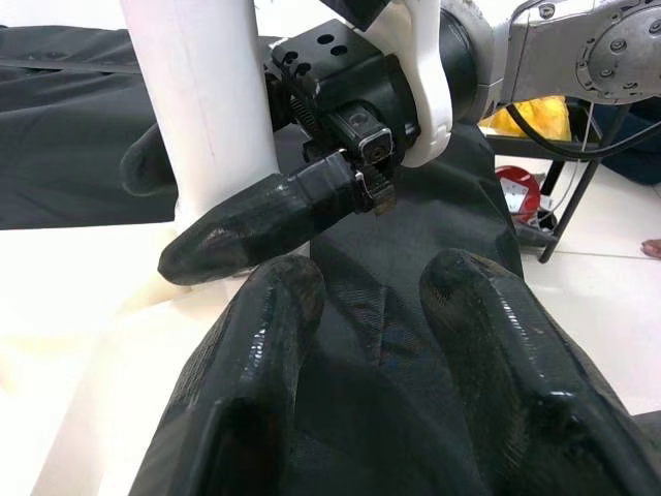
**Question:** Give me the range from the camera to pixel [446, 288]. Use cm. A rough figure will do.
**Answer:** 9 centimeters

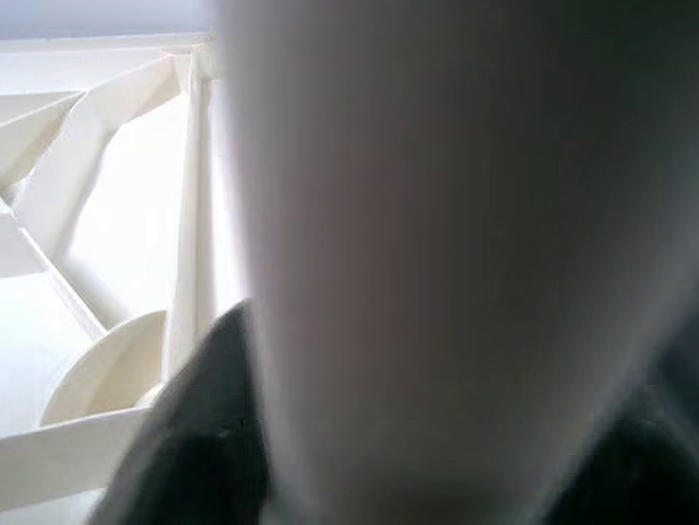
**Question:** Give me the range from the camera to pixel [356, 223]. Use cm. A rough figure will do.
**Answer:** 5 centimeters

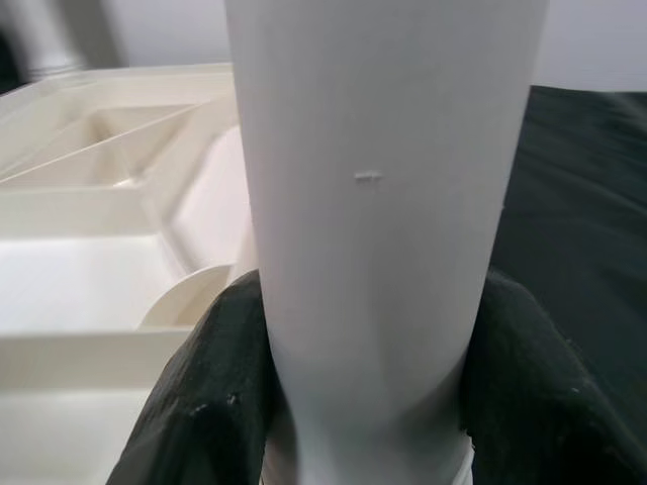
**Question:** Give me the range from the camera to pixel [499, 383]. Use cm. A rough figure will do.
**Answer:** 6 centimeters

